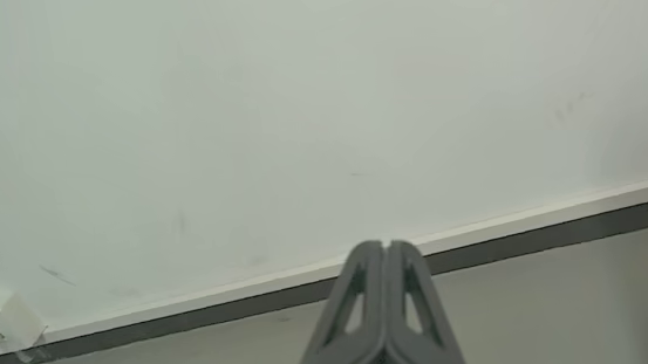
<question>What is the depth value of the spot at (219, 35), in cm? Roughly is fine.</question>
<answer>70</answer>
<question>Work out how far the spot at (284, 204) is from the camera's viewpoint. [cm] Roughly is fine.</question>
<answer>83</answer>
<question>What distance separates the spot at (219, 35) from the spot at (82, 101), in cm? Roughly is fine.</question>
<answer>22</answer>
<question>distance camera the spot at (314, 14)
[cm] Roughly is fine.</question>
<answer>67</answer>
<question>Quick one: depth of the spot at (321, 283), in cm? Roughly is fine.</question>
<answer>90</answer>
